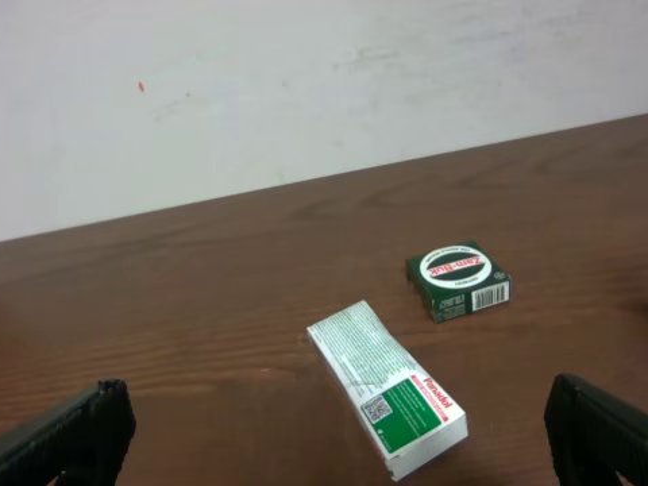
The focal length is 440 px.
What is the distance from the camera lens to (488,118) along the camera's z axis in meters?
0.577

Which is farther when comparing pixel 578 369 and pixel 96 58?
pixel 96 58

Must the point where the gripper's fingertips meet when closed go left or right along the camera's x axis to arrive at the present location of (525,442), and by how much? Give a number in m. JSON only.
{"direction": "right", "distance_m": 0.114}

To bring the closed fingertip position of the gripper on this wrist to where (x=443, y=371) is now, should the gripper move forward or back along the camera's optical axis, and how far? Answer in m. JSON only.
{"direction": "forward", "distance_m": 0.203}

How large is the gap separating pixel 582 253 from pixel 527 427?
7.35 inches

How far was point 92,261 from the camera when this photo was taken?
0.540 m

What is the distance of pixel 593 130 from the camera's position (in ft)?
1.871

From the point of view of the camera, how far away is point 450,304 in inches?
12.98

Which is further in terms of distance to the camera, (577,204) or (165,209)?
(165,209)

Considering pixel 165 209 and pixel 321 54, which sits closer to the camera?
pixel 321 54

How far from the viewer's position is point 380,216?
493 millimetres

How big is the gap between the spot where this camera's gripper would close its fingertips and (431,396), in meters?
0.174

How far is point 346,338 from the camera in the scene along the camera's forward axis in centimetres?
30.0

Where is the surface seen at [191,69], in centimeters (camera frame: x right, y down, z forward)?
(-16.3, -21.3, 53.7)

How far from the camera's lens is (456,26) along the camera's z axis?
518 millimetres

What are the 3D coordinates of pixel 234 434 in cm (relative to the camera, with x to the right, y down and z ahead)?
(-5.9, 12.7, 29.0)

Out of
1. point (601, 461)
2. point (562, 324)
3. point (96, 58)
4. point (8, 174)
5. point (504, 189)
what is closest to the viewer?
point (601, 461)

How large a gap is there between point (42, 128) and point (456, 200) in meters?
0.530

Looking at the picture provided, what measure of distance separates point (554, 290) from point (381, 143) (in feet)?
1.058

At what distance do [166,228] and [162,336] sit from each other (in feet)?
0.727

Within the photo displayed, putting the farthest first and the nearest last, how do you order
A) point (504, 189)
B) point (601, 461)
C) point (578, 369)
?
point (504, 189) → point (578, 369) → point (601, 461)

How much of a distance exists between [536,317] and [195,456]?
0.257m

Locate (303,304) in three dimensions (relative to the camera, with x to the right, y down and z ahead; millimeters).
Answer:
(-18, 54, 390)

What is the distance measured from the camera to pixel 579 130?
1.901 ft

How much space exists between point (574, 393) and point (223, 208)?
21.61 inches

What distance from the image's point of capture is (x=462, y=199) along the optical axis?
488 mm

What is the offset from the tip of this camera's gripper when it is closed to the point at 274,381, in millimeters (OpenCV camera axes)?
(-36, 67, 226)
